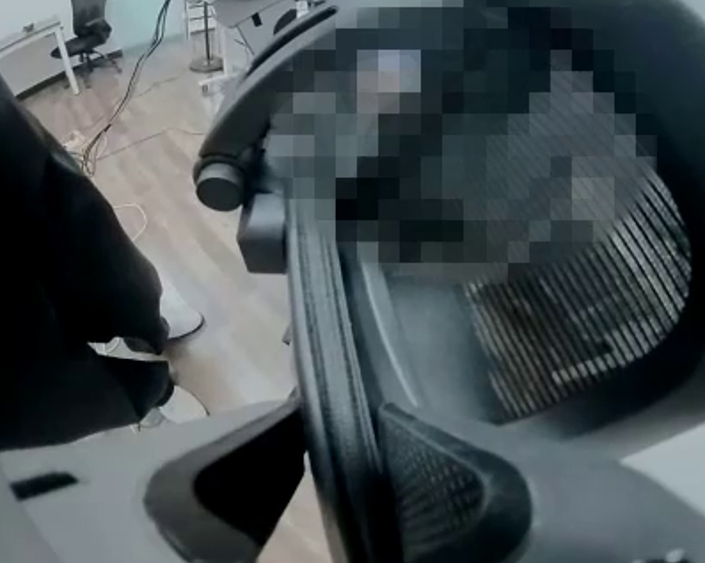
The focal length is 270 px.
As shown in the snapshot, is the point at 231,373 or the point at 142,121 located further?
the point at 142,121

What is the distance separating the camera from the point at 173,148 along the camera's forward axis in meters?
1.50

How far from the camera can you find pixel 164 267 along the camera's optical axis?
3.761ft

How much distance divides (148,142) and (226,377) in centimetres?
169.4

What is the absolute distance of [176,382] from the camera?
0.96 meters

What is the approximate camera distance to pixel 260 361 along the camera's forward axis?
1.08m

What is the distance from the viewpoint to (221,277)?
3.932 feet

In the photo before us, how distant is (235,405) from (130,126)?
2132 mm

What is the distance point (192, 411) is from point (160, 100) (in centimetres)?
241.9

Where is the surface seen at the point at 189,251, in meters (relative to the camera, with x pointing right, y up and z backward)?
(-0.814, 0.146, -1.217)

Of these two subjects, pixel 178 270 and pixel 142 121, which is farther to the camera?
pixel 142 121

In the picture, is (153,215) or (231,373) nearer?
(231,373)

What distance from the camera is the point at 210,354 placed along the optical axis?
104.1cm

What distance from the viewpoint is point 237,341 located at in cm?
109.1

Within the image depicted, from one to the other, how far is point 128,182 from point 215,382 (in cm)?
133.6

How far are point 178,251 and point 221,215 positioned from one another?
0.30 metres

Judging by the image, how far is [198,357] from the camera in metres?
1.02

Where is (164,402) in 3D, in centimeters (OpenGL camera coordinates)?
(-71.0, -45.9, -85.1)

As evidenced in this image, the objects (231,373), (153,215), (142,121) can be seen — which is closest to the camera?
(231,373)

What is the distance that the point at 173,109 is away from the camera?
1703mm

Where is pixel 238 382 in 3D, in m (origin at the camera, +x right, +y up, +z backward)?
(-0.465, -0.415, -1.020)

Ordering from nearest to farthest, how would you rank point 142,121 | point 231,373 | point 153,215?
point 231,373, point 153,215, point 142,121

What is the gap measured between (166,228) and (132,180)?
507mm
